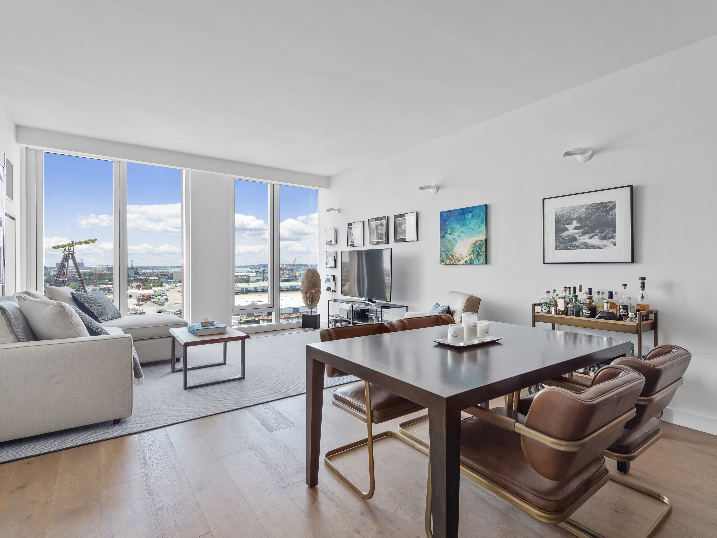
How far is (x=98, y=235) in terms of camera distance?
531cm

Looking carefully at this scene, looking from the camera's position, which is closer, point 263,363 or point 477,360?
point 477,360

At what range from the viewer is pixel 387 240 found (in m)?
5.33

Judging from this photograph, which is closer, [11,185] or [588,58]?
[588,58]

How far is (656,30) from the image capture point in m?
2.41

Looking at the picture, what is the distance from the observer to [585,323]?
9.23ft

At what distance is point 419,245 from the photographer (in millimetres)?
4829

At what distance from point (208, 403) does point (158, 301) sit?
127 inches

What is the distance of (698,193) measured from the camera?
2.52m

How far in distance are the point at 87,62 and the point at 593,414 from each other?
3.80 metres

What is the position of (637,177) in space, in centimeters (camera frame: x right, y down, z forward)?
(208, -68, 282)

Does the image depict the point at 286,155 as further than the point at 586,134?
Yes

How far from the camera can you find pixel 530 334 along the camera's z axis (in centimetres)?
209

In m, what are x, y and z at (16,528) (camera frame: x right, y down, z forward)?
(-1.42, 1.07, 1.65)

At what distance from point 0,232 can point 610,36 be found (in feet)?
16.5

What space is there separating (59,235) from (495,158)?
544 cm

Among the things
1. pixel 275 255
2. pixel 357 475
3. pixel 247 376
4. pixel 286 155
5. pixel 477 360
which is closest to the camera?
pixel 477 360

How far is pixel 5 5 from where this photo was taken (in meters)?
2.34

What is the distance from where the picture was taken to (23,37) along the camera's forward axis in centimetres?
265

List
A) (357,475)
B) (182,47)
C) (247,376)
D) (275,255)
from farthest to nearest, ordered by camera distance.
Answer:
(275,255) > (247,376) > (182,47) > (357,475)

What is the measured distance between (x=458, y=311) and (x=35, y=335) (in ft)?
11.0

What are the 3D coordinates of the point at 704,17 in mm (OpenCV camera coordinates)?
(2105, -1526, 2277)

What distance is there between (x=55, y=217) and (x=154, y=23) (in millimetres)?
3810
